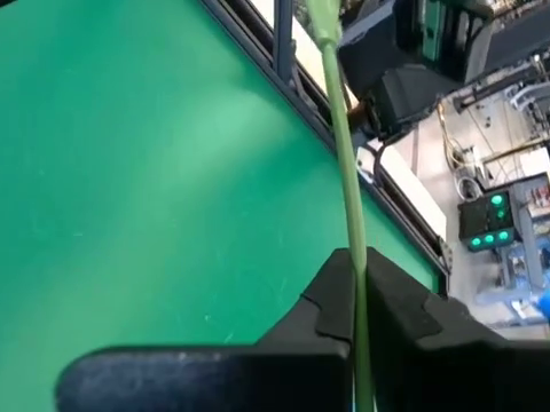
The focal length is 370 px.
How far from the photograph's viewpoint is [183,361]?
0.116 ft

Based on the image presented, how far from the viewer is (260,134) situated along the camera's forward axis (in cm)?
47.0

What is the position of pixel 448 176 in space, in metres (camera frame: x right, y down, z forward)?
(1.789, -0.301, 3.667)

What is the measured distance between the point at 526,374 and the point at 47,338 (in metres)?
0.294

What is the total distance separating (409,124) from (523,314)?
376.8 cm

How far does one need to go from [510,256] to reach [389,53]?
365.3 cm

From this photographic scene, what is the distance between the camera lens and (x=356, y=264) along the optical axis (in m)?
0.089

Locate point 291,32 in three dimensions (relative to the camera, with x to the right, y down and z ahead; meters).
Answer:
(0.022, -0.224, 0.475)

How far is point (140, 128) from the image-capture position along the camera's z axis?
35.3cm

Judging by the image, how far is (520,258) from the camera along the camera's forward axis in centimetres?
327.6

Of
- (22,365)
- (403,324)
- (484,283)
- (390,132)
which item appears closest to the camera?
(403,324)

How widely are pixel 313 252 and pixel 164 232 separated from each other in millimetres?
204

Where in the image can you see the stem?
(344, 160)

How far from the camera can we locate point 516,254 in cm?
333.9

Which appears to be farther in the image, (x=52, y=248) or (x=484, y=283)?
(x=484, y=283)

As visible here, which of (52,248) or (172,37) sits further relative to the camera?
(172,37)

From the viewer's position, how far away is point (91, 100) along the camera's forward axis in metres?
0.328

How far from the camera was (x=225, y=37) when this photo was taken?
1.564 feet
